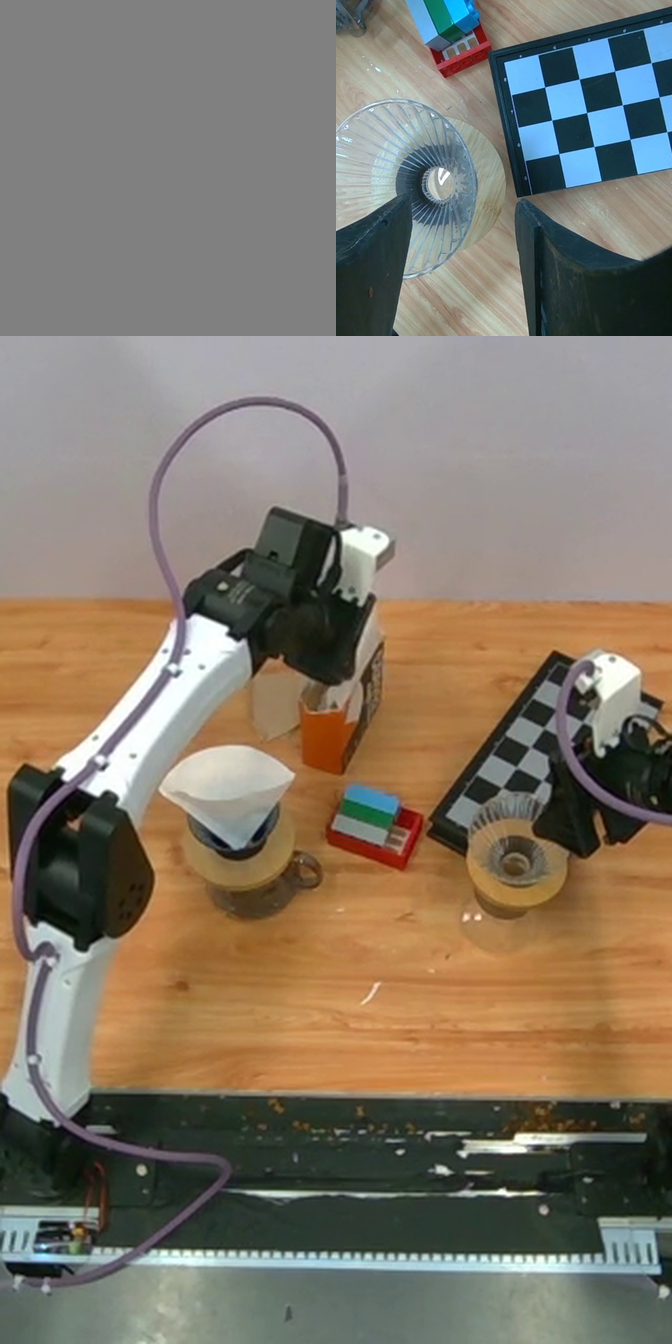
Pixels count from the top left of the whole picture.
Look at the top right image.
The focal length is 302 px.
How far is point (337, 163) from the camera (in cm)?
18.1
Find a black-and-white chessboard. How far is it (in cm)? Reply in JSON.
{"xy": [636, 98], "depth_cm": 30.0}
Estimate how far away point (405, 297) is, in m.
0.369
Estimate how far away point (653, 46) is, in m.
0.299
